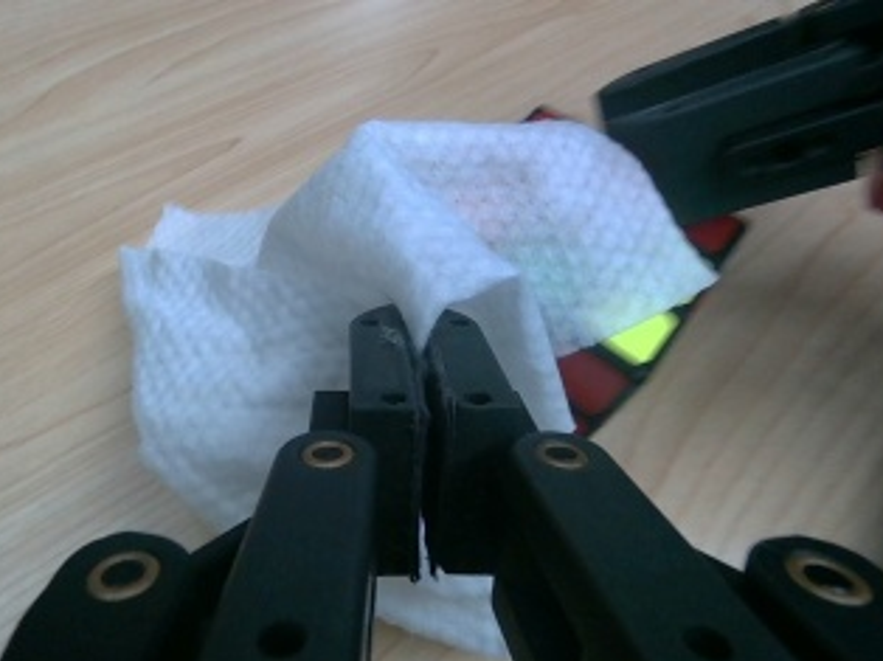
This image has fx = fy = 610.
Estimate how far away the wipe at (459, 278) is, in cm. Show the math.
Physical size: about 11.9 cm
Edge pixels: (135, 371), (671, 218)
Size in the image = sqrt((671 - 135)^2 + (371 - 218)^2) = 557 px
Depth = focal length * physical size / size in the image = 610 * 11.9 / 557 = 13.0 cm
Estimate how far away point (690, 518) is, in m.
0.154
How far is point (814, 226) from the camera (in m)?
0.215
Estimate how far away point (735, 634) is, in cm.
4.6
